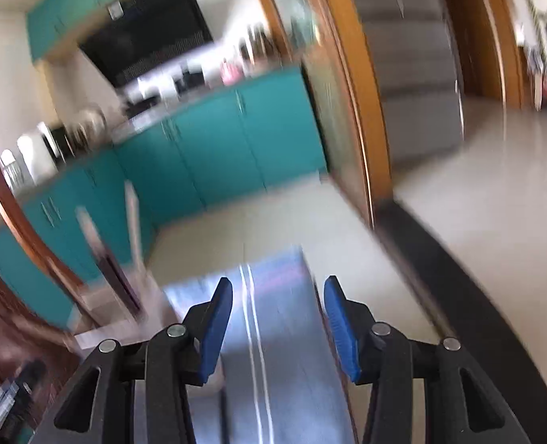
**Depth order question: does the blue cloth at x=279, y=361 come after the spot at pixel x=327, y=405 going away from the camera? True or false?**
True.

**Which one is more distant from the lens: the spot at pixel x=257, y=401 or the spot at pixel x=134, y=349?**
The spot at pixel x=257, y=401.

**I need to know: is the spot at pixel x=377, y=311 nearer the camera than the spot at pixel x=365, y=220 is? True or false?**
True.

